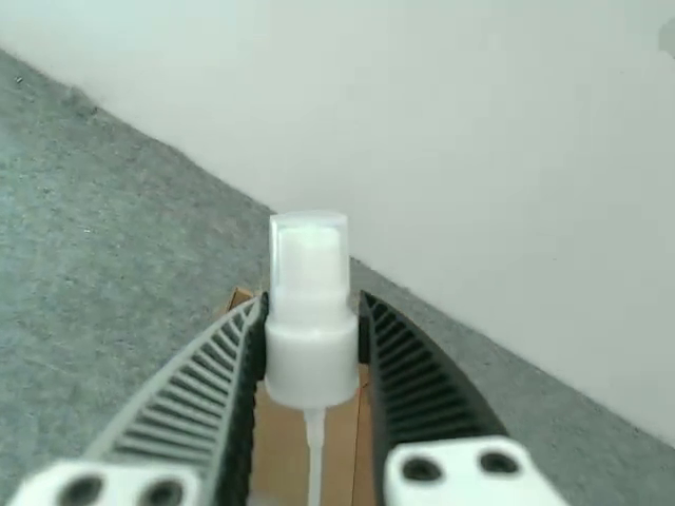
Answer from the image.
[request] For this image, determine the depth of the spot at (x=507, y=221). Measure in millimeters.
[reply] approximately 599 mm
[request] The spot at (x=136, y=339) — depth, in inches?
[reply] approximately 15.6 in
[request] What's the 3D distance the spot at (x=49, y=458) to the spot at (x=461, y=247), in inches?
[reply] approximately 19.9 in
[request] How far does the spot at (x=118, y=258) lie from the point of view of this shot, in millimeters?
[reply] approximately 445 mm
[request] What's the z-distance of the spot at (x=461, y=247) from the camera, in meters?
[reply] approximately 0.637 m
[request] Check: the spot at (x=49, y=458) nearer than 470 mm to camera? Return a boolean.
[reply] true
